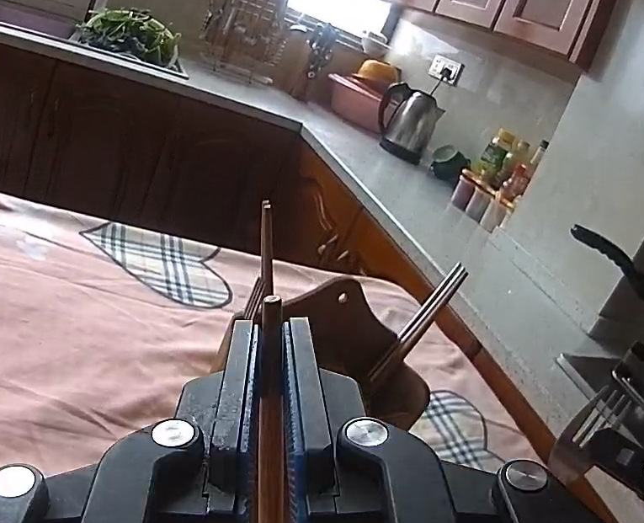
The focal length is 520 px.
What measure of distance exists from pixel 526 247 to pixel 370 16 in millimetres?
1473

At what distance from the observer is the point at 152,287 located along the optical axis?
1.880ft

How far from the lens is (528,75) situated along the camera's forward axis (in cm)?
147.2

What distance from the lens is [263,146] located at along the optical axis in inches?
58.42

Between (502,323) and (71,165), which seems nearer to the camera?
(502,323)

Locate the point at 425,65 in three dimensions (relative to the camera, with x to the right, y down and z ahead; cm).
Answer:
(42.7, -76.8, 194.3)

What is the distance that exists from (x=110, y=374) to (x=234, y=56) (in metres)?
1.49

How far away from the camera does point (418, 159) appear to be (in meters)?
1.67

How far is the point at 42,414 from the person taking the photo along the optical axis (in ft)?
1.15

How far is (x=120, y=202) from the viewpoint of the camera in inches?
56.68

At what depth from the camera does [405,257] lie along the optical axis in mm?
986

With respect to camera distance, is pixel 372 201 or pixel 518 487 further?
pixel 372 201

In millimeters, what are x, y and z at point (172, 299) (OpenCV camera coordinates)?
(-167, 45, 570)

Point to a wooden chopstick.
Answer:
(268, 500)

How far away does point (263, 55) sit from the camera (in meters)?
1.71

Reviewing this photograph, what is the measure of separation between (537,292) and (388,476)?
1039 mm

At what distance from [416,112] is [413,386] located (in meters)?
1.38

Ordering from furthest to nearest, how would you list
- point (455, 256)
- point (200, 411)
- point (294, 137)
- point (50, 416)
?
point (294, 137)
point (455, 256)
point (50, 416)
point (200, 411)
